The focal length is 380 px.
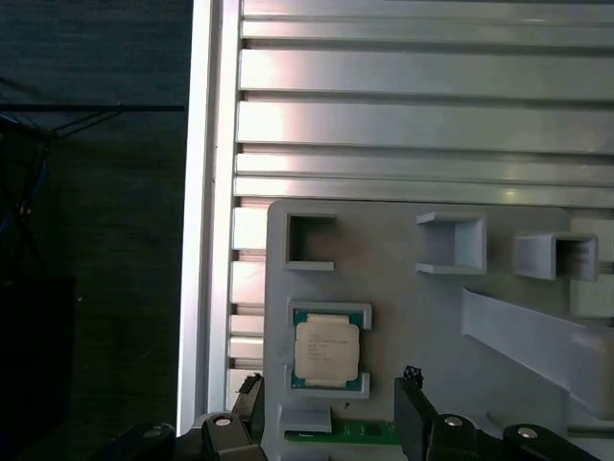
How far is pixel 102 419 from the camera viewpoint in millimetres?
1125

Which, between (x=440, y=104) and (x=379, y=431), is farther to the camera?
(x=440, y=104)

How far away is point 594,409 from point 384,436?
0.147 meters

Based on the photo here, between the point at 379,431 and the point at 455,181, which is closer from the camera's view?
the point at 379,431

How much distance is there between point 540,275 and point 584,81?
153 millimetres

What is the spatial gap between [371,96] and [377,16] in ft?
0.199

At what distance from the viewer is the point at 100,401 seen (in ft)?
3.694

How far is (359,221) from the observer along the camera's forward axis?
0.899 feet

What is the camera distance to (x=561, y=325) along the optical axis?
0.163 meters

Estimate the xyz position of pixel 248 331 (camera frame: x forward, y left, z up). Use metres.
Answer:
(0.283, 0.042, -0.071)

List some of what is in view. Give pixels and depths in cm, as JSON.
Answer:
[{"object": "cpu", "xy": [326, 351], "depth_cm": 25.7}, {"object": "slatted worktop", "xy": [422, 125], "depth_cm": 27.9}, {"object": "grey tray", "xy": [413, 307], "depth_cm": 27.1}]

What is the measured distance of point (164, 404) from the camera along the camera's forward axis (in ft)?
3.665

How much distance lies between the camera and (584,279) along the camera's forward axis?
0.774 feet

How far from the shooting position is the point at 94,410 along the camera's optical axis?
3.695 feet

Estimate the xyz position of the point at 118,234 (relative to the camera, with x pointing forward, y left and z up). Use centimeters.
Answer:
(114.1, 56.5, 0.3)

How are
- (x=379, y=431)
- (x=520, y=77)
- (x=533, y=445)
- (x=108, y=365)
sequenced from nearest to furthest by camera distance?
(x=533, y=445) < (x=379, y=431) < (x=520, y=77) < (x=108, y=365)

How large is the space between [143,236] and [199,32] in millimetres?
957

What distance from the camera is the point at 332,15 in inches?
11.15
